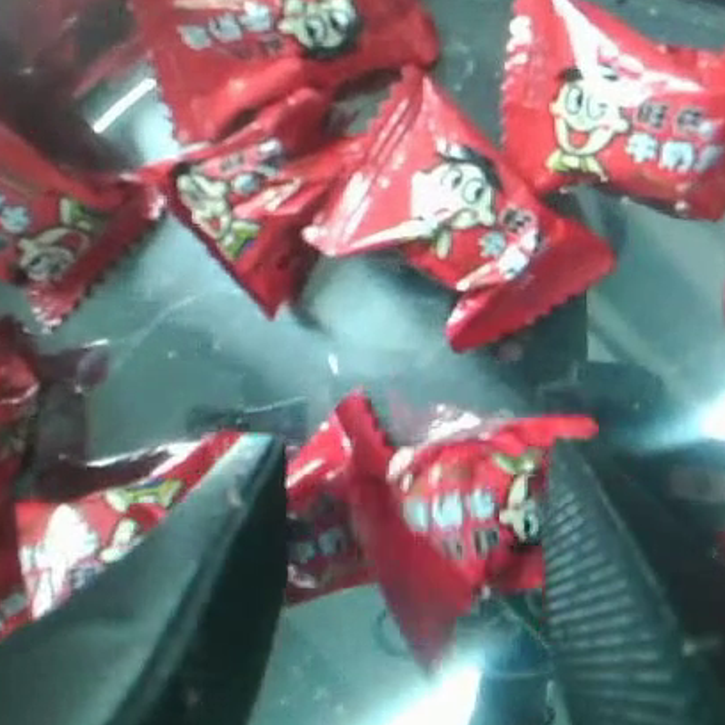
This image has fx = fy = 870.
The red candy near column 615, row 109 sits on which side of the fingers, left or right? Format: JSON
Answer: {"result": "right"}
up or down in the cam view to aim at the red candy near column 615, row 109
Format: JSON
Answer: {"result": "up"}
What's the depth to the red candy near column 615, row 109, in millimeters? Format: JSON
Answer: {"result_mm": 119}
